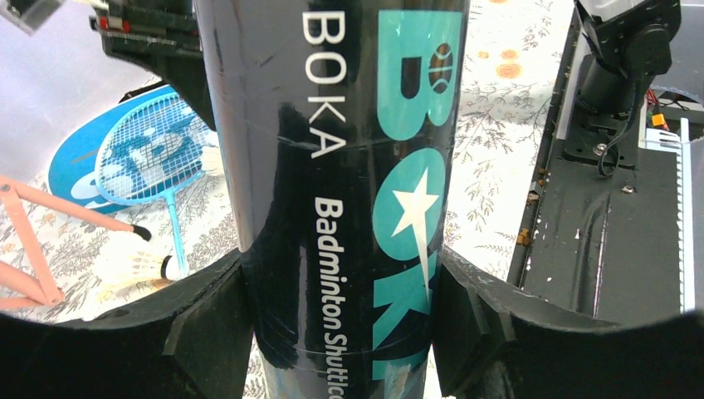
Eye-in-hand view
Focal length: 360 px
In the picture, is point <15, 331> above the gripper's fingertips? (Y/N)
N.
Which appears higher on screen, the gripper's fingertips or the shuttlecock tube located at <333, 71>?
In the shot, the shuttlecock tube located at <333, 71> appears higher than the gripper's fingertips.
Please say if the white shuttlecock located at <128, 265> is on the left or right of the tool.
Going by the photo, left.
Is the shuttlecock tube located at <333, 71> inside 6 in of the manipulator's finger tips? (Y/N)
Y.
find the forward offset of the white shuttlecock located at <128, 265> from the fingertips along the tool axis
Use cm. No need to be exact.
Around 11 cm forward.
